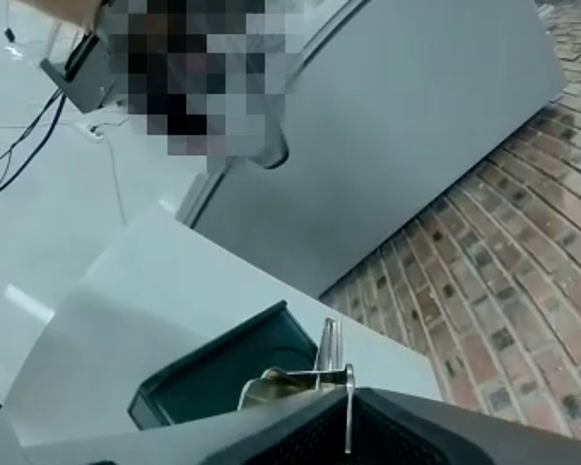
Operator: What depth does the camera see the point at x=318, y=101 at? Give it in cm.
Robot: 55.8cm
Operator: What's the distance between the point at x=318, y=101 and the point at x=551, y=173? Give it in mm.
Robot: 593mm
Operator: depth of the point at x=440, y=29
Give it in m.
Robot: 0.427m
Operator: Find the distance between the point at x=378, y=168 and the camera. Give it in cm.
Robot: 63.3cm
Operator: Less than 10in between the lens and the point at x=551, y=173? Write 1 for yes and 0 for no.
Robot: 0
